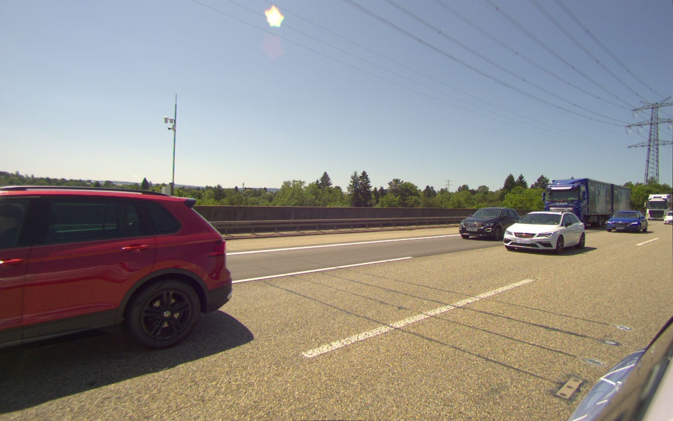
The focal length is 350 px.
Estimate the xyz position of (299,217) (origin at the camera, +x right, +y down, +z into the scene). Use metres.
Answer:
(-1.84, 0.60, 19.75)

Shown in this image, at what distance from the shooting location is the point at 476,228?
54.2ft

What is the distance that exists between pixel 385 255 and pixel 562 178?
25.0m

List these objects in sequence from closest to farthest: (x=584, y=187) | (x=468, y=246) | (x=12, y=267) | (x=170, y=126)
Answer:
(x=12, y=267), (x=468, y=246), (x=170, y=126), (x=584, y=187)

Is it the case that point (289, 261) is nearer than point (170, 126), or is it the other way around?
point (289, 261)

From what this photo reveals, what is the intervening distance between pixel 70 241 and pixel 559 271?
31.1ft

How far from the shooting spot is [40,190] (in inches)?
128

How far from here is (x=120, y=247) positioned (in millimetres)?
3368

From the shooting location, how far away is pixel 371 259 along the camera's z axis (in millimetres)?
9798

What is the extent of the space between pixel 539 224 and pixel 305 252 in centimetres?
827

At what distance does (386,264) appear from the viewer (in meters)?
9.04

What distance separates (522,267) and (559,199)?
22702 millimetres

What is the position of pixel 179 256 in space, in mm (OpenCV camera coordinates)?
(-1630, 511, 3728)

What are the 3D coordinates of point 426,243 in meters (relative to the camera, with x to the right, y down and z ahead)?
(3.89, 1.46, 14.26)

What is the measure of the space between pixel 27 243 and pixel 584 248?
15885 mm

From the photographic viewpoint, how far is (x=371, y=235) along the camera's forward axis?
1846cm

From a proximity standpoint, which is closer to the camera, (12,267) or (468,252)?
(12,267)

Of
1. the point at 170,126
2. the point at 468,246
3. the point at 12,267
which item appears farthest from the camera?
the point at 170,126

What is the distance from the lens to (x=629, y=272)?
27.0 feet

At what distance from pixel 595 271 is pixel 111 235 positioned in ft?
31.9

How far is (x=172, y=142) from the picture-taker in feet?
49.2

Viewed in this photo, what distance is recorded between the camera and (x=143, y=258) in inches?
138

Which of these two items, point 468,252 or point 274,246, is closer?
point 468,252
